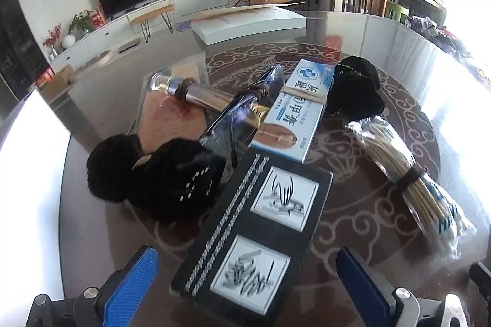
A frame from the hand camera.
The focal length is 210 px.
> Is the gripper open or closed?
The gripper is open.
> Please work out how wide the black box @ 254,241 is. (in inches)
2.2 in
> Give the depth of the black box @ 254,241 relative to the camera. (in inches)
4.2 in
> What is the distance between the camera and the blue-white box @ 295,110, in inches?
6.5 in
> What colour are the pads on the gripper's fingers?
They are blue.
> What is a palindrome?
A palindrome is a word or phrase that reads the same forwards and backwards, such as "level".
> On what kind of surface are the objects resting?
The objects are resting on a glossy, dark brown table with a decorative swirling pattern.
